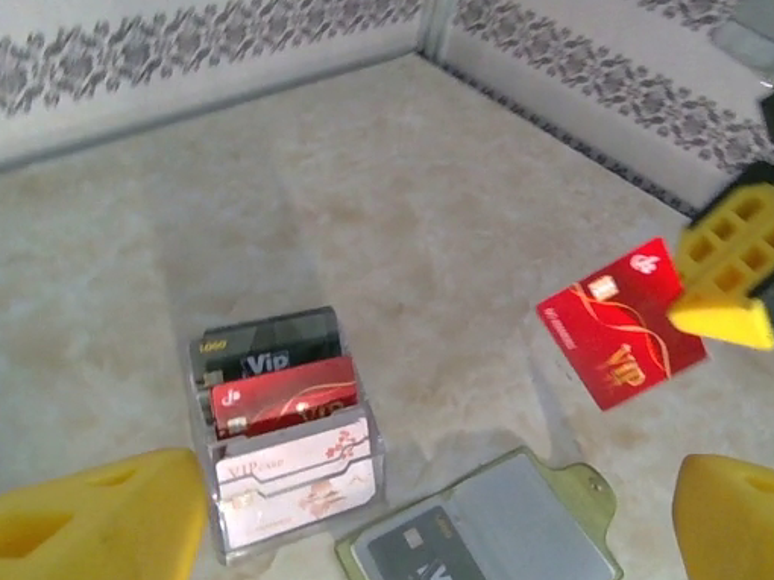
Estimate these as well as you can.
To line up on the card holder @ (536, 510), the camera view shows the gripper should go down.
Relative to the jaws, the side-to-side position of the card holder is 7 centimetres to the right.
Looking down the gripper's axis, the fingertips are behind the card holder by 22 centimetres.
